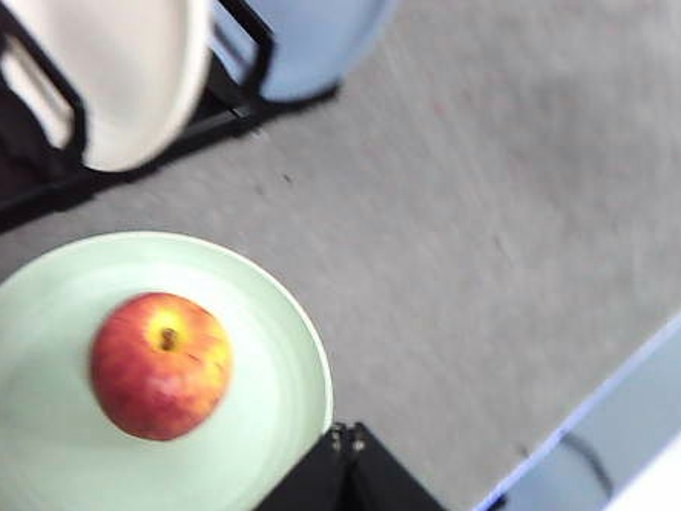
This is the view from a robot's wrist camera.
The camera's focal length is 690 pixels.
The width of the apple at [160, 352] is 3 inches.
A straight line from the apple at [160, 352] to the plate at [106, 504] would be 3 inches long.
